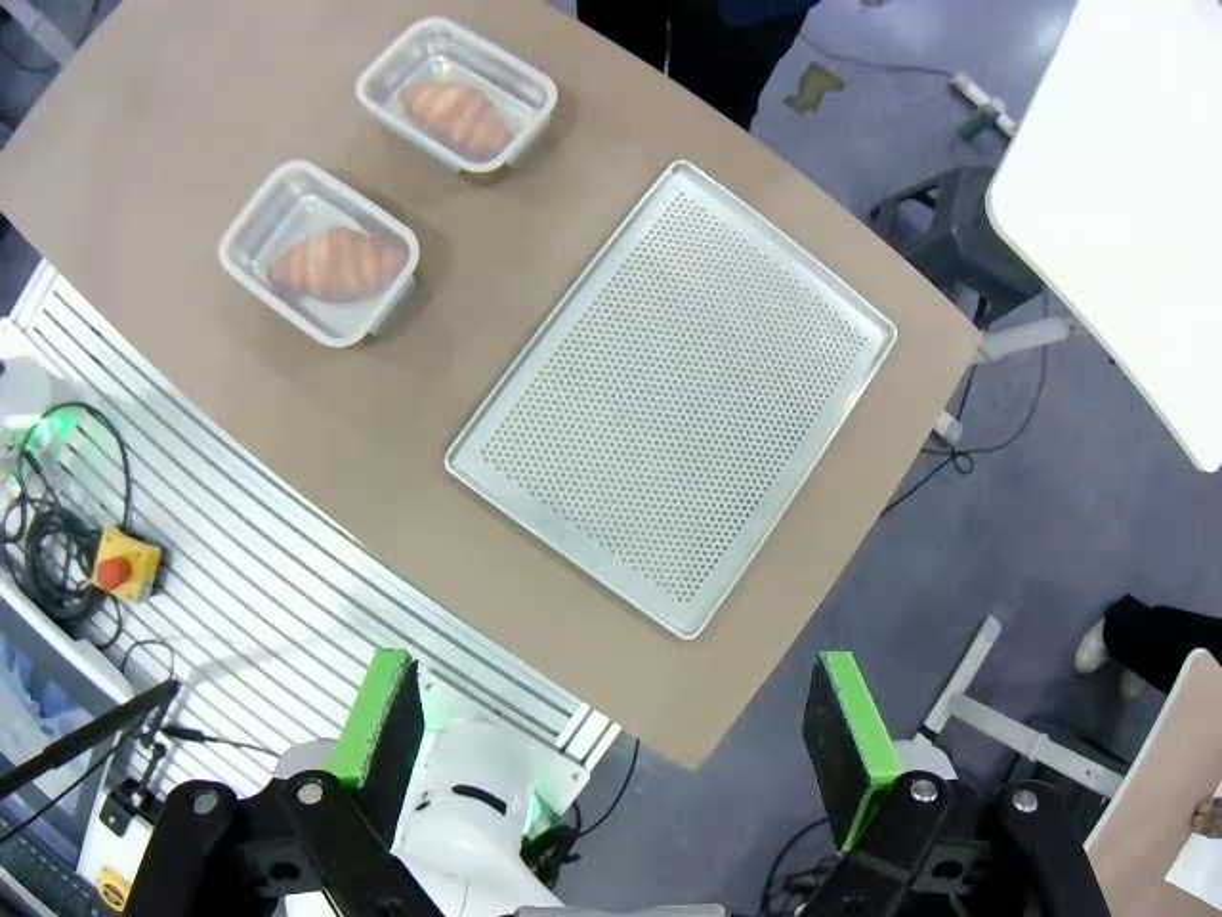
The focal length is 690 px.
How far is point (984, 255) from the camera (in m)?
1.239
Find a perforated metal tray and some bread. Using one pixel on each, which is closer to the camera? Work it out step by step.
Perforated metal tray: pixel (655, 428), depth: about 68.6 cm
Bread: pixel (340, 266), depth: about 61.4 cm
Depths: 61.4 < 68.6
Closer to the camera: bread
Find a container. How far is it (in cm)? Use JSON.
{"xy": [298, 201], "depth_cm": 63.7}
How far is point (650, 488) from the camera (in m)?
0.684
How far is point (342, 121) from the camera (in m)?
0.653
